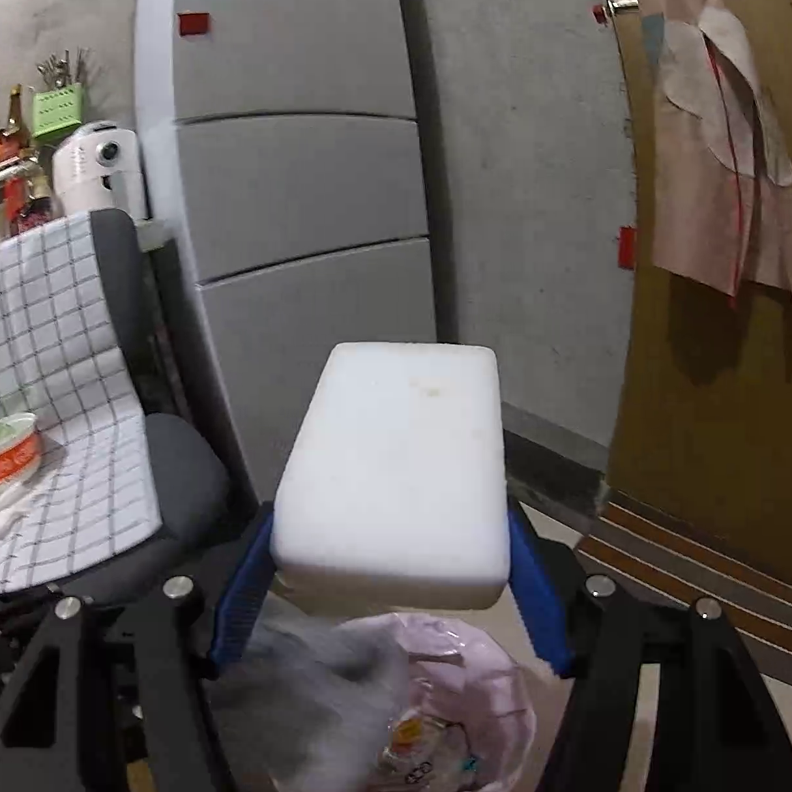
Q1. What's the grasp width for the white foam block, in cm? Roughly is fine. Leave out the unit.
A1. 7

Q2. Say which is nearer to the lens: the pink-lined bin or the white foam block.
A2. white foam block

